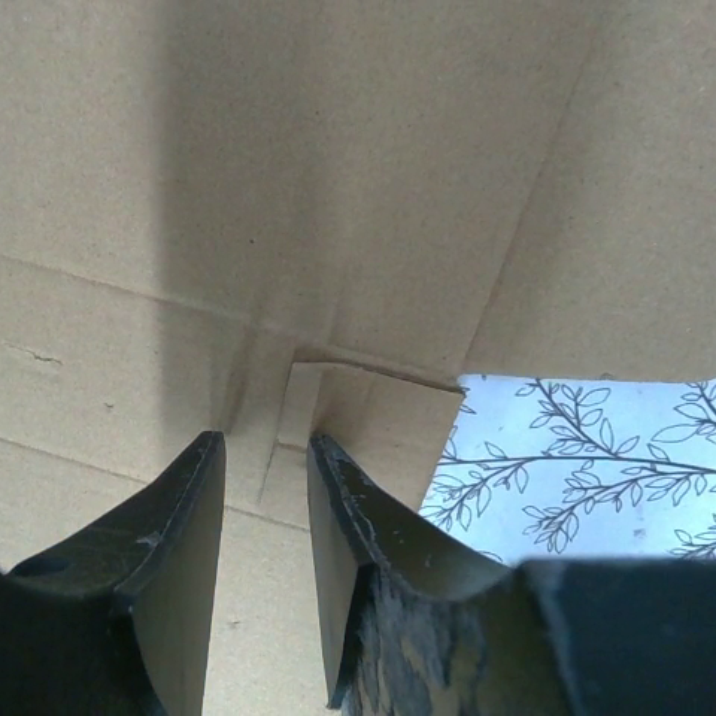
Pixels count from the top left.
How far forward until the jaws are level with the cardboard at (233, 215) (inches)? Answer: 1.1 in
